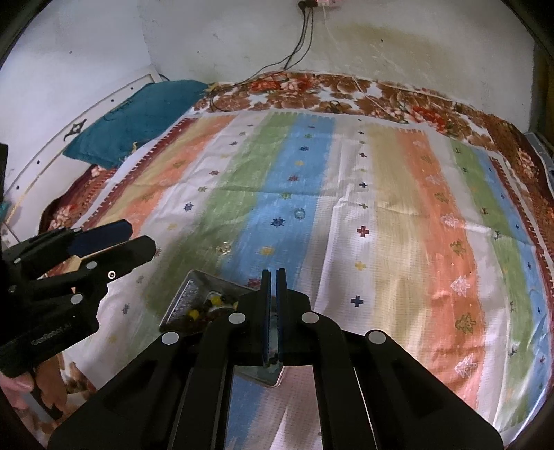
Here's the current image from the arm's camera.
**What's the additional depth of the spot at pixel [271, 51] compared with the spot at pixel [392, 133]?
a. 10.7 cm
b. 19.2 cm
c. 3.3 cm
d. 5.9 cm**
b

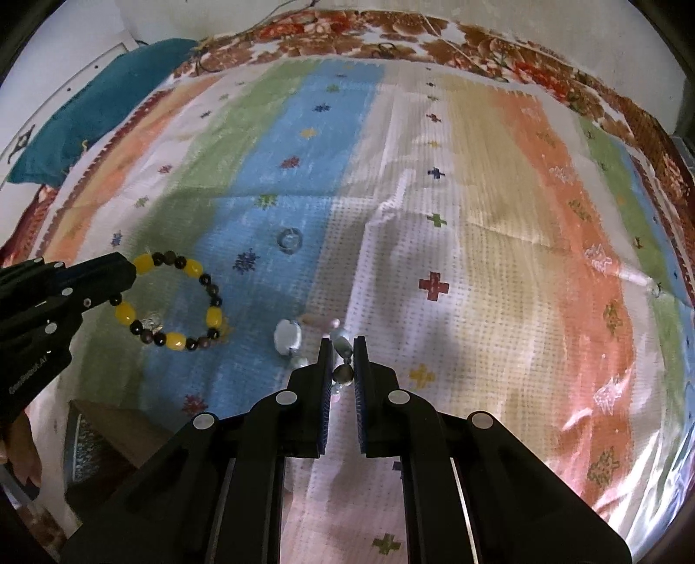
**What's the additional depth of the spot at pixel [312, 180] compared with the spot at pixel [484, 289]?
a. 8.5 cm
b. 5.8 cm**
b

